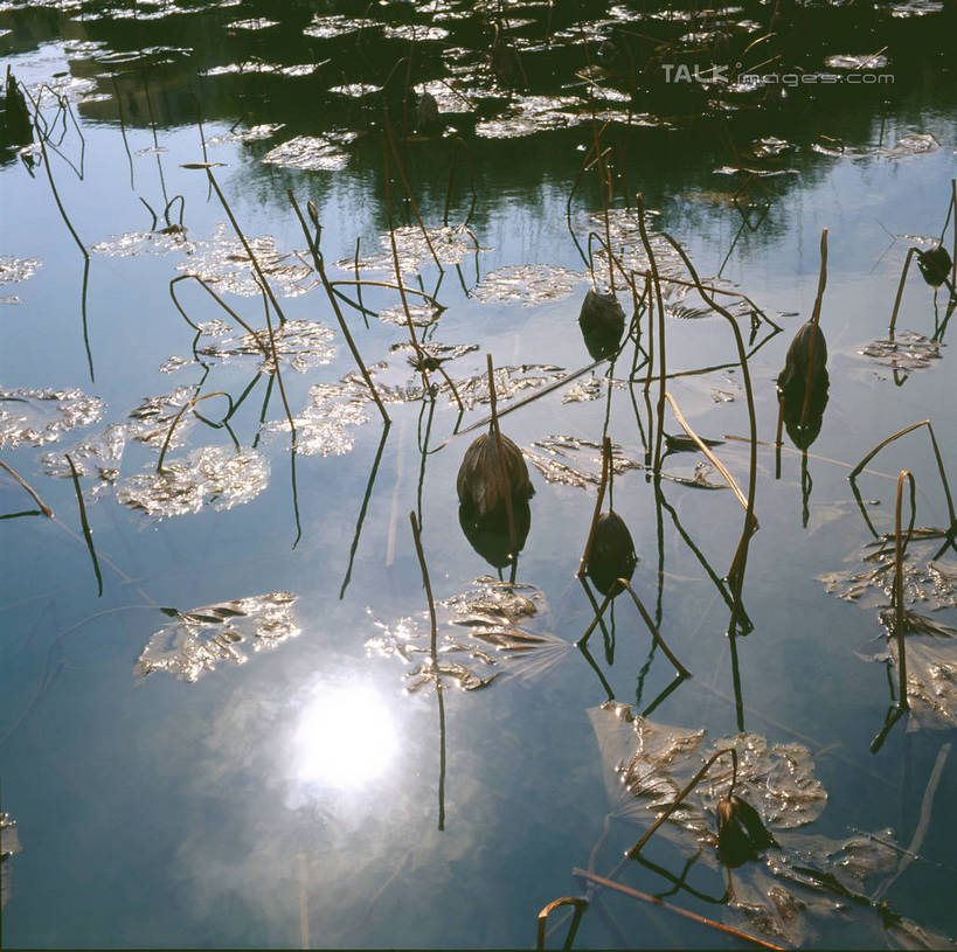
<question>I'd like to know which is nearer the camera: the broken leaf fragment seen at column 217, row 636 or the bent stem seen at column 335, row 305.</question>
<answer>The broken leaf fragment</answer>
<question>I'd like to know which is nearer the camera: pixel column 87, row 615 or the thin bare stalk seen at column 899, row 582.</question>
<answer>The thin bare stalk seen at column 899, row 582</answer>
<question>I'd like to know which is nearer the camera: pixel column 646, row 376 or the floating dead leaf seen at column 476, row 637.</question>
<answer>The floating dead leaf seen at column 476, row 637</answer>
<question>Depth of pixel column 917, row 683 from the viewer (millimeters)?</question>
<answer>2353 millimeters</answer>
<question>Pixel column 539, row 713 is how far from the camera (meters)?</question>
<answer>2.370 meters</answer>
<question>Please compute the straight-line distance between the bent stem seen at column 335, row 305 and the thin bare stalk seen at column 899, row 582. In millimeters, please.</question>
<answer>1375 millimeters</answer>
